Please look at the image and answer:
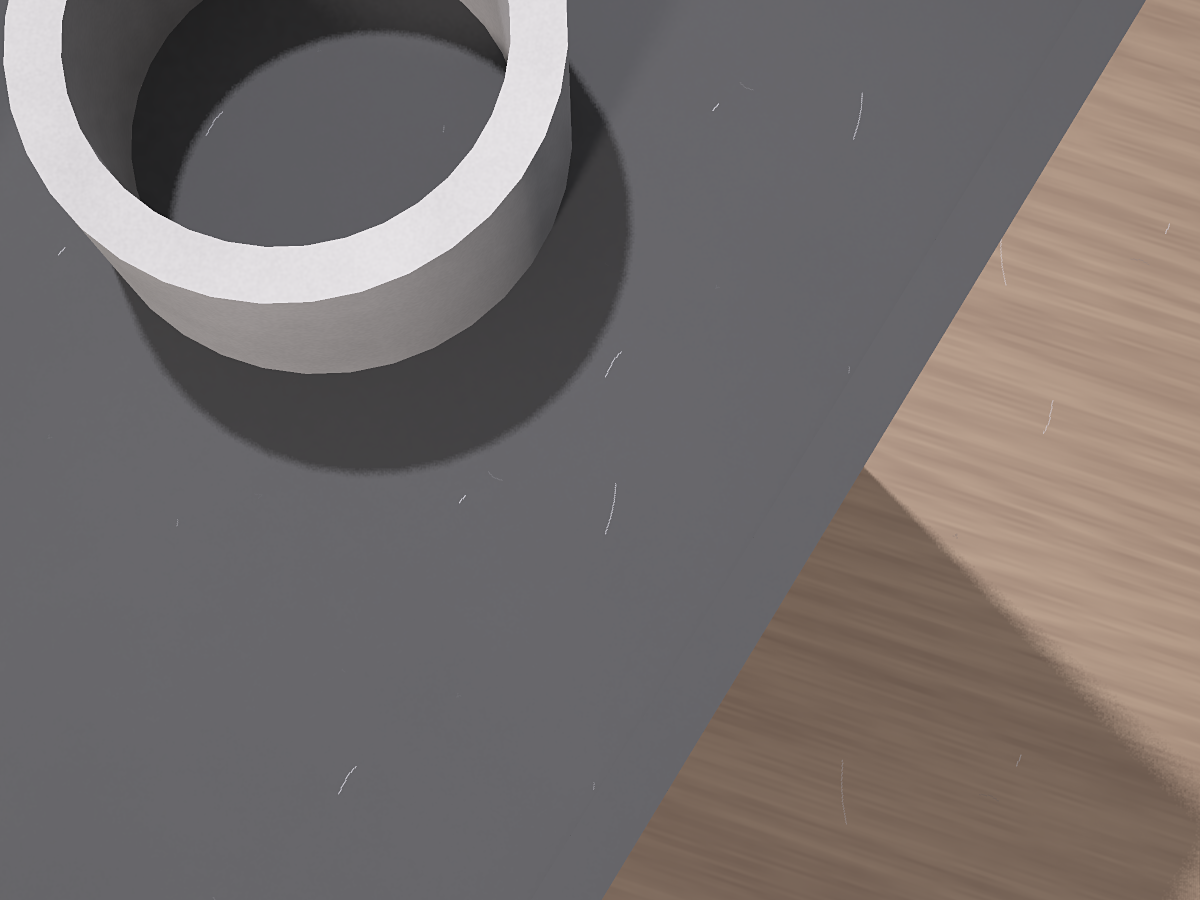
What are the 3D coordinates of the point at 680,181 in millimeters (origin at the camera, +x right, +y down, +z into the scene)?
(16, -52, 359)

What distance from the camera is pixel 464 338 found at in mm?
353

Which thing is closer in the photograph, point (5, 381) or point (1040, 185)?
point (5, 381)

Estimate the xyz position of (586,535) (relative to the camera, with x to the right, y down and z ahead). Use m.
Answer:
(-0.003, 0.016, 0.345)

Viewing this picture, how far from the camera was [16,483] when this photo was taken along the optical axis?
1.139 feet

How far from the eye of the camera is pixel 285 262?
306 millimetres

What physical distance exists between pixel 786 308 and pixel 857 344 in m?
0.015

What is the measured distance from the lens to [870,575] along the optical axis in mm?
924

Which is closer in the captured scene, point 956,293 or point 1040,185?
point 956,293

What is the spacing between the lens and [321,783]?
0.336 metres

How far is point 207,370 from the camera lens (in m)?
0.352

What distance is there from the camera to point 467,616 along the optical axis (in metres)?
0.342

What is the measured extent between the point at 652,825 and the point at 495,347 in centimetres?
58.4

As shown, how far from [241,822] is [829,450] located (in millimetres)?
127

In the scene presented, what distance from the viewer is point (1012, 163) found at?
359 mm

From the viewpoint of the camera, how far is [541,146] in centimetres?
31.1

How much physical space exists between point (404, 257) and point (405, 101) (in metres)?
0.067

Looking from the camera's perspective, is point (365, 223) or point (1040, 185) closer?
point (365, 223)

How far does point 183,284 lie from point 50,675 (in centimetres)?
8.3

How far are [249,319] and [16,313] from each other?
6.4cm

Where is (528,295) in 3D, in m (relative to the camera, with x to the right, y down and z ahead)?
(-0.014, -0.029, 0.355)
